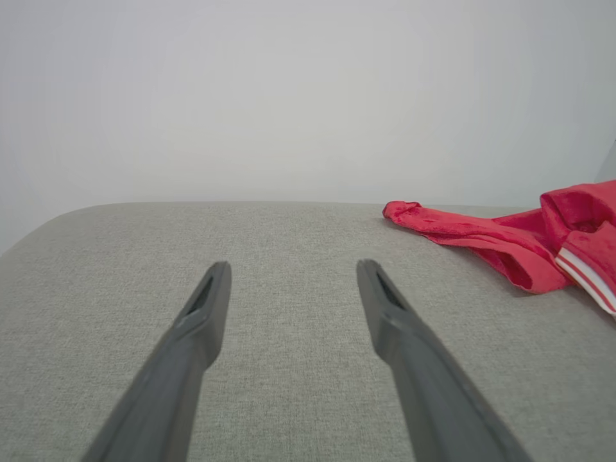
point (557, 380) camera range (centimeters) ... 23.0
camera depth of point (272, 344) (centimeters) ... 24.1
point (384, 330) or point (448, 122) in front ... point (384, 330)
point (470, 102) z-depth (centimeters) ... 57.3
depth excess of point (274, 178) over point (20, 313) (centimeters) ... 33.8
